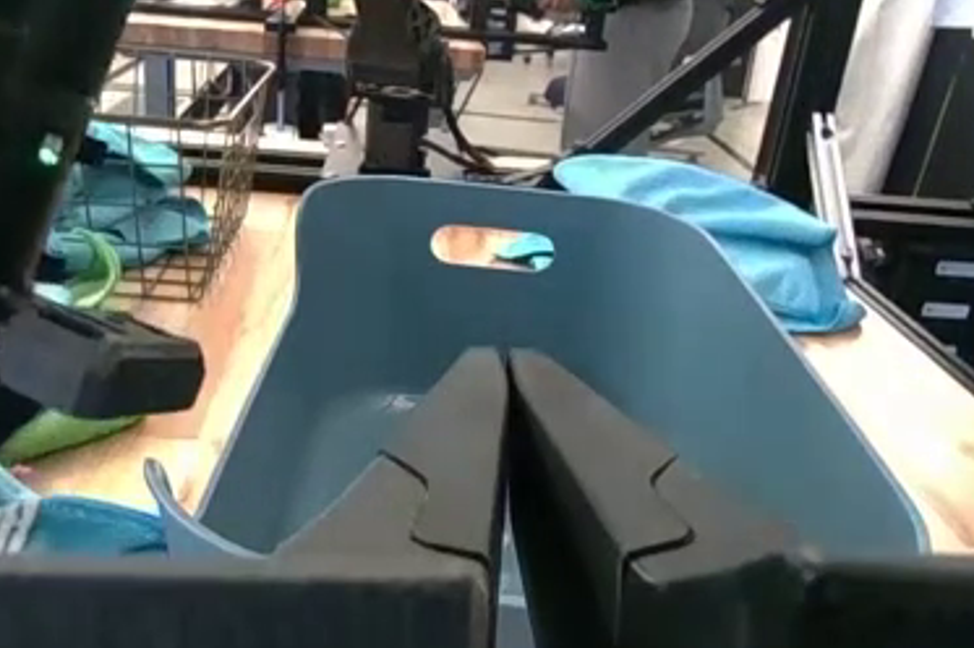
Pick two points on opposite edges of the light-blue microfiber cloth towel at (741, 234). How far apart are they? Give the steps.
Physical size ≈ 20.7 cm
Edge pixels: (617, 157), (863, 310)
Apparent size = sqrt((863 - 617)^2 + (310 - 157)^2) = 290 px
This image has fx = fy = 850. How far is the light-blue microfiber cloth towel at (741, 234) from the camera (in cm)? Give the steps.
Distance = focal length * physical size / apparent size = 850 * 20.7 / 290 = 60.7 cm
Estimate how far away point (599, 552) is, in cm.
6.7
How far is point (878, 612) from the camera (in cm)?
3.5
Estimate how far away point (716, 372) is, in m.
0.344
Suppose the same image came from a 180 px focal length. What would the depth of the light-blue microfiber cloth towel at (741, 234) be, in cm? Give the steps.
Distance = focal length * physical size / apparent size = 180 * 20.7 / 290 = 12.8 cm
